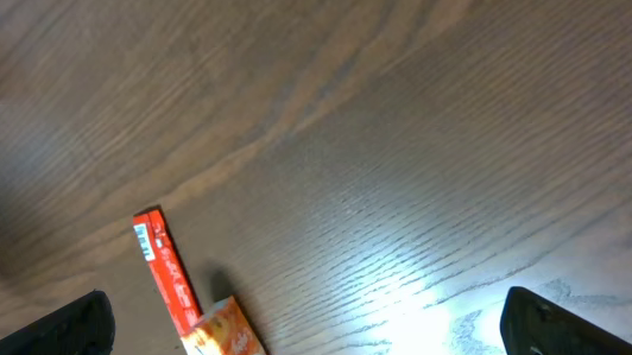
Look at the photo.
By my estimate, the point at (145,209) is 13 inches from the camera.
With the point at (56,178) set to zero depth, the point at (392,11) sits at -4 inches.
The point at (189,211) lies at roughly 13 inches from the camera.
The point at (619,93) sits 9 inches from the camera.
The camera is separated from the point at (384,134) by 11 inches.
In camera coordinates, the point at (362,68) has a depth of 10 inches.
